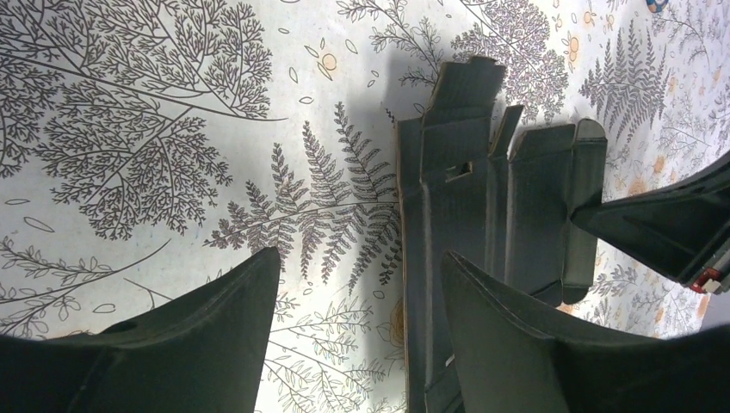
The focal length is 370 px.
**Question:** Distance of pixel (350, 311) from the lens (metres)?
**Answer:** Approx. 0.208 metres

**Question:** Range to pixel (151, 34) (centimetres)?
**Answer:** Approx. 13.4 centimetres

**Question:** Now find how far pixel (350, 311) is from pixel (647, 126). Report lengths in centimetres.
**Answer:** Approx. 35.0 centimetres

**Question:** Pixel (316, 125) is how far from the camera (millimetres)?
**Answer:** Approx. 175 millimetres

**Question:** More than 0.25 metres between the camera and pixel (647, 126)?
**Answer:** Yes

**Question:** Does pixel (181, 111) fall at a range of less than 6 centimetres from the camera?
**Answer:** No

